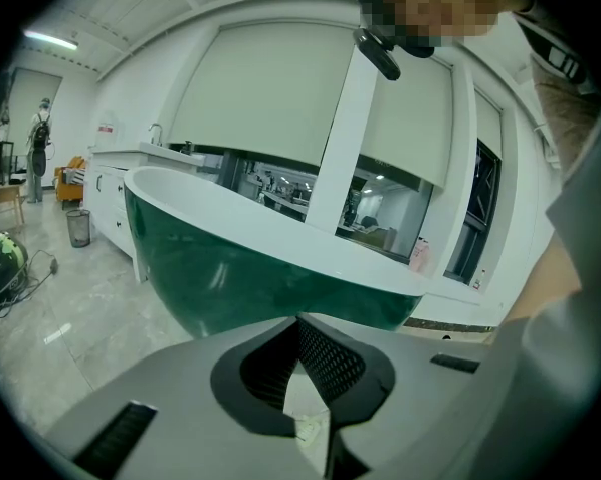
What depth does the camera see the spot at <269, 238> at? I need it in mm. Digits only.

862

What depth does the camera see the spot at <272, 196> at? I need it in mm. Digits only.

1313

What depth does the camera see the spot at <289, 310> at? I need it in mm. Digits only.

330

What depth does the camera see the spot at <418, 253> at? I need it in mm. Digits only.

918

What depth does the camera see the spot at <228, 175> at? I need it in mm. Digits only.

1154

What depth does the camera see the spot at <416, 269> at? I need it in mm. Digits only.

950

